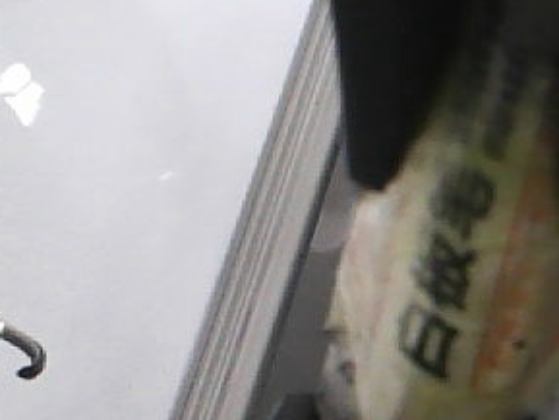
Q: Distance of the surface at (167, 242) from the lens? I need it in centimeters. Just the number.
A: 24.1
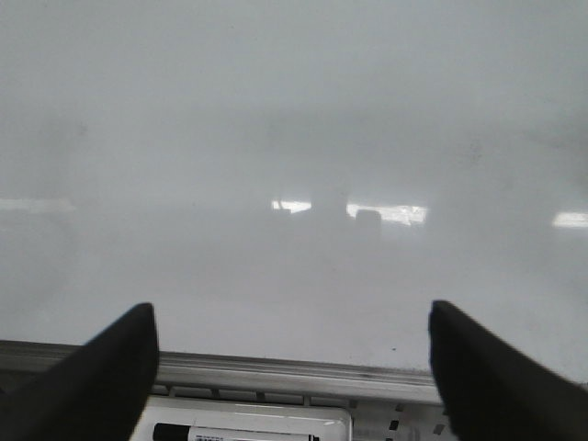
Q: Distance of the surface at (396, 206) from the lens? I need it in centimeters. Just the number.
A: 25.7
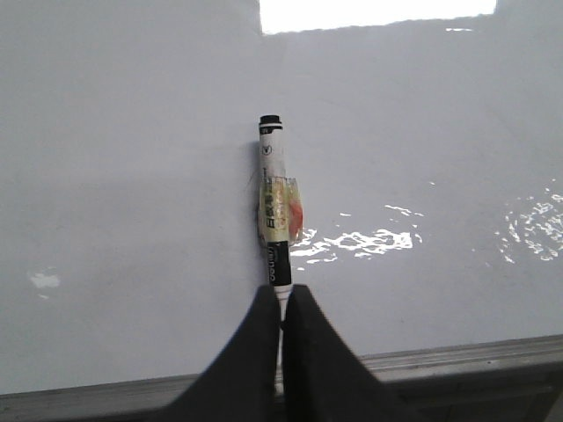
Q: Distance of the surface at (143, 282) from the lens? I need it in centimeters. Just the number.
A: 28.3
